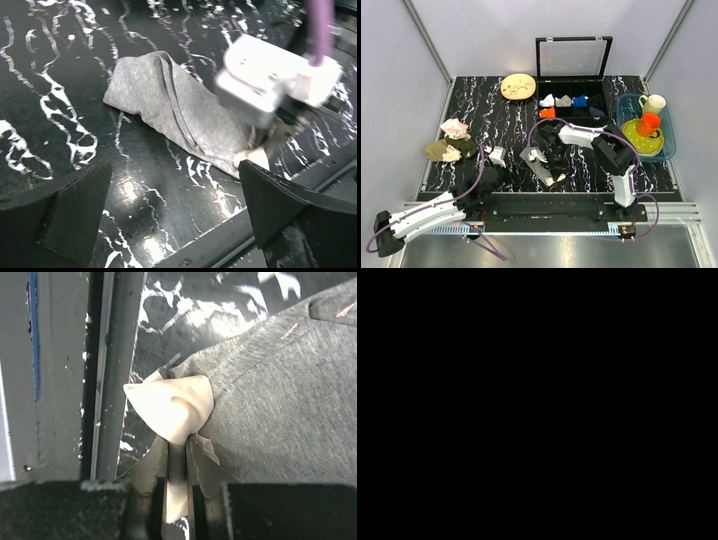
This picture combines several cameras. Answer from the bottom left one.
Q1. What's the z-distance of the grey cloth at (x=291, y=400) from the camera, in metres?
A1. 0.108 m

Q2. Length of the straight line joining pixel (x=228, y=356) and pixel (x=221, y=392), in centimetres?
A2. 1.9 cm

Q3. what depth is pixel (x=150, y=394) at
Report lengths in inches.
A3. 4.9 in

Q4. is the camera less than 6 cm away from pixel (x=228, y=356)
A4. no

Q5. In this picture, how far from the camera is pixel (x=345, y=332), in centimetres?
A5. 9.1 cm

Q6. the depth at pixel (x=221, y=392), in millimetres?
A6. 127 mm

